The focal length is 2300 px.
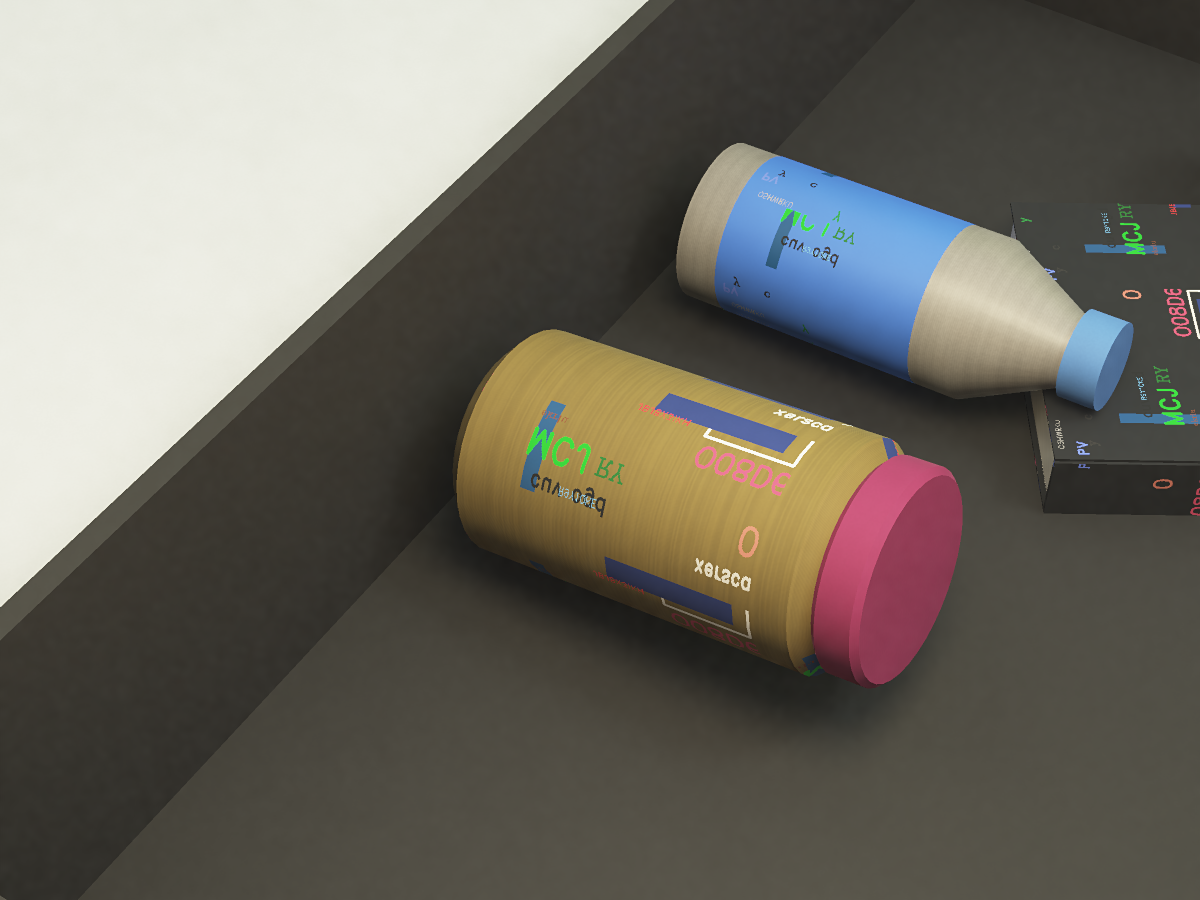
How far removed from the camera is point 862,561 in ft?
2.029

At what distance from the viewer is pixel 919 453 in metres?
0.763

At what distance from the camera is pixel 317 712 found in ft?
2.256

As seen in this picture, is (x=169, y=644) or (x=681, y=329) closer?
(x=169, y=644)

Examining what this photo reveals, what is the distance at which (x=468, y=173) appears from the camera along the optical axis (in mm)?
678

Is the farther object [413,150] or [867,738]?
[413,150]

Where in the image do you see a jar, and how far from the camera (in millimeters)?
(709,506), 638 millimeters

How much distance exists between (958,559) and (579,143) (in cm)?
17.8

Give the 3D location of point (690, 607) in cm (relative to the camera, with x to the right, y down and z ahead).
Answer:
(2.6, 4.5, 65.1)

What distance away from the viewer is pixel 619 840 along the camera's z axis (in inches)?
25.90

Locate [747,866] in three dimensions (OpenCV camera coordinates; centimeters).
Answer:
(4.2, 11.8, 65.2)

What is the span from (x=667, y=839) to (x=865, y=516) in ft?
0.370

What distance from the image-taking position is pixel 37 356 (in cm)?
79.4

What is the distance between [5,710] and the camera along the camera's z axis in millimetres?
571

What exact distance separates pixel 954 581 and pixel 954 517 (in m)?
0.070

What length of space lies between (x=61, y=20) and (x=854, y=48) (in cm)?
31.7

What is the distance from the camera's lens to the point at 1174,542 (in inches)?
29.05

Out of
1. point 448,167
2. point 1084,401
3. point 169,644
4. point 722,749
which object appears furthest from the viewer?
point 448,167
